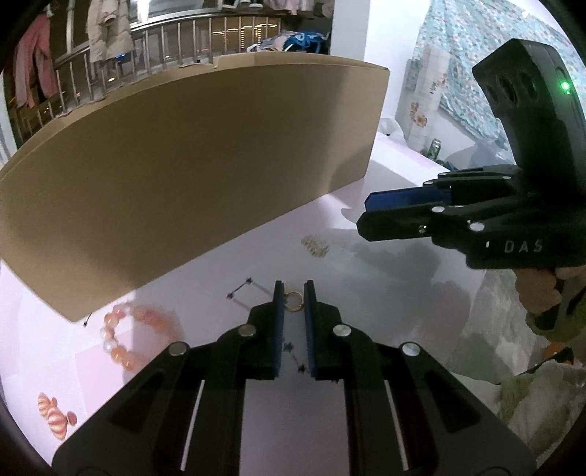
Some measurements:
nearer the camera? the surface at (355, 310) or the surface at (233, 132) -> the surface at (233, 132)
Relative to the surface at (260, 400), how far back does the surface at (137, 290) sit? Give it in metres. -> about 0.034 meters
Please report the distance between the lens and the surface at (145, 97). Give it in metres. -> about 0.062 meters
Quick one: depth of the surface at (188, 218)? Give it in metres. -> about 0.119 meters
Can you tell how far the surface at (169, 163) is from the camera? Give it in metres. -> about 0.090 meters
Report the point-to-point distance between the surface at (145, 97) and the surface at (169, 163). Give it in metres. -> about 0.035 meters
Distance between the surface at (260, 400) and the surface at (233, 132) please
Give it in metres. -> about 0.134 meters
